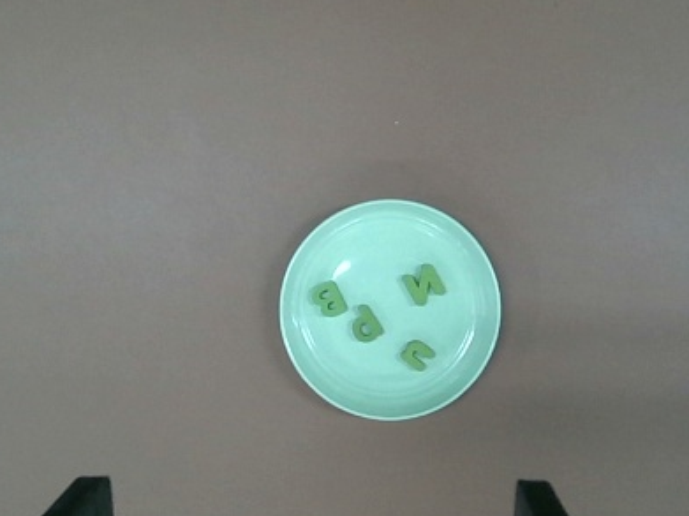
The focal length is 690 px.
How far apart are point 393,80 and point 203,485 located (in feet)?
1.385

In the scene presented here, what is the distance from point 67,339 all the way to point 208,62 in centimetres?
29.2

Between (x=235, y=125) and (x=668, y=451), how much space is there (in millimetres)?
516

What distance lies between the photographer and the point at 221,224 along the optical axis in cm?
64.4

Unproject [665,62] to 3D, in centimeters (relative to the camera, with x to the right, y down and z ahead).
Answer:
(30.6, -18.7, 64.4)

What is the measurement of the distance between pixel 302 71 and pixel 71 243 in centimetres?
27.0

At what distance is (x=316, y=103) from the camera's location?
0.644 metres

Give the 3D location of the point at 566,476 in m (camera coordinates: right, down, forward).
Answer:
(0.211, 0.208, 0.644)

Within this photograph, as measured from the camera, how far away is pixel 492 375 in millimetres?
644

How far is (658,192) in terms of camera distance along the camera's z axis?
2.113 ft

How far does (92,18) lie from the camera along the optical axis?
64.4cm

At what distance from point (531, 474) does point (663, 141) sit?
342 mm

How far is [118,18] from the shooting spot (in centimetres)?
64.4

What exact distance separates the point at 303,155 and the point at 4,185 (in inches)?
11.12

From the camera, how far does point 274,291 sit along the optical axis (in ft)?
2.110

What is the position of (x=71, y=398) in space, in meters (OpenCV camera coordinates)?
(-0.257, 0.133, 0.643)

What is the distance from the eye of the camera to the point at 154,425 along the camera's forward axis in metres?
0.644

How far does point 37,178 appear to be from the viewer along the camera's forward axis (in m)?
0.643
